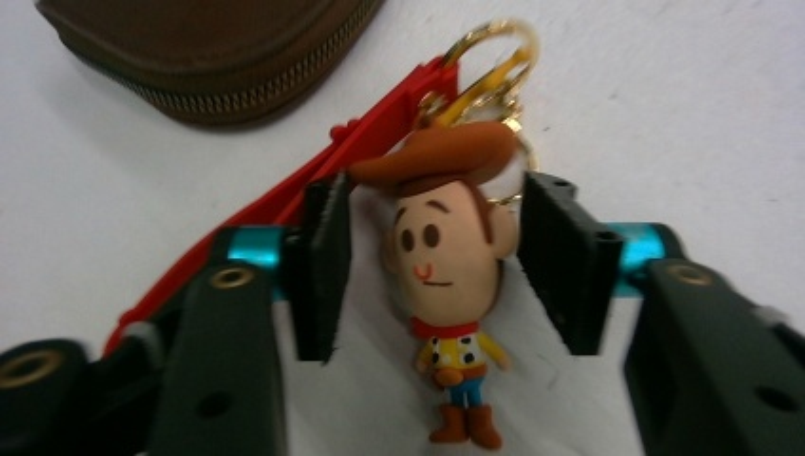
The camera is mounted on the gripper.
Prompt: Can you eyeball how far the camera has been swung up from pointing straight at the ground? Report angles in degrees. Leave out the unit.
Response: 20

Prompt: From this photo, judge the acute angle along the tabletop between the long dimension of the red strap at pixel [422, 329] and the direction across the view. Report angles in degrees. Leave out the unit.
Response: 6

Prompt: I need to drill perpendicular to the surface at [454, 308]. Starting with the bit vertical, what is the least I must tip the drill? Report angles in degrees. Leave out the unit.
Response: 31

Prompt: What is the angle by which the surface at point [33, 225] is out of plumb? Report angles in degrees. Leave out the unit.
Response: 90

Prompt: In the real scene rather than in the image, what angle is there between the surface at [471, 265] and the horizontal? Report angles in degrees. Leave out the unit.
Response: 21

